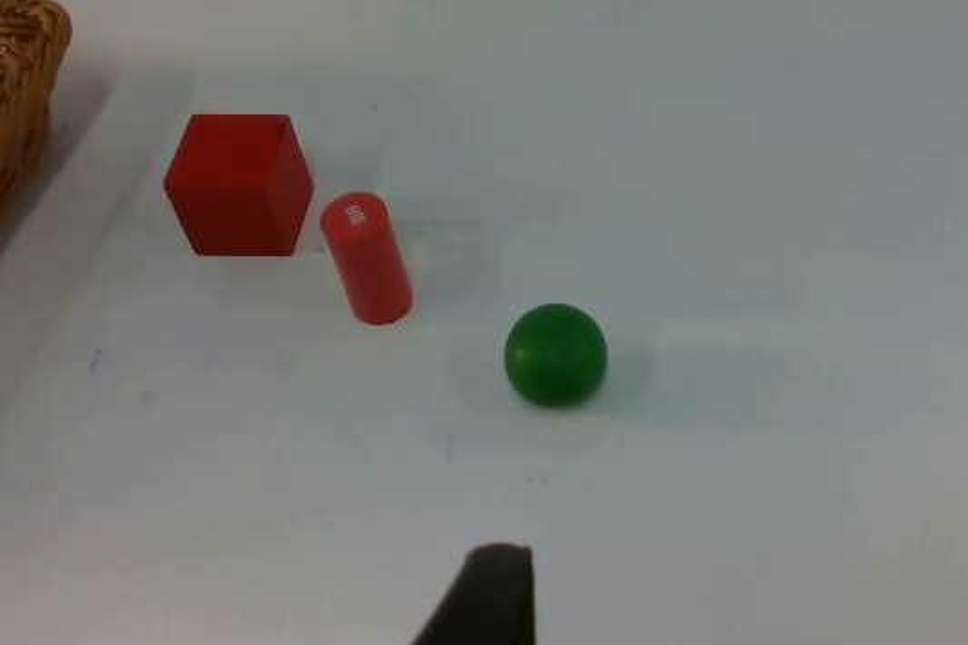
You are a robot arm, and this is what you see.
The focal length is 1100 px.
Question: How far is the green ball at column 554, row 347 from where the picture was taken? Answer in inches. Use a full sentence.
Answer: The green ball at column 554, row 347 lies at roughly 17.8in from the camera.

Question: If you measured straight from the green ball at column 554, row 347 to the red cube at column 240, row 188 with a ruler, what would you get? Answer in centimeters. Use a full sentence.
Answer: The direct distance between the green ball at column 554, row 347 and the red cube at column 240, row 188 works out to 16.8cm.

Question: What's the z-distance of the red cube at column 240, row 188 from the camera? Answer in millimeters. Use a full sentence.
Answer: In this image, the depth of the red cube at column 240, row 188 is roughly 505mm.

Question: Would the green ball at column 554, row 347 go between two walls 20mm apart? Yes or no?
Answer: no

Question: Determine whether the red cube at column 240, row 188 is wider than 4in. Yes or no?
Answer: no

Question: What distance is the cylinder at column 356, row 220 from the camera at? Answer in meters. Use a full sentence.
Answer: The cylinder at column 356, row 220 has a depth from the camera of 0.469m.

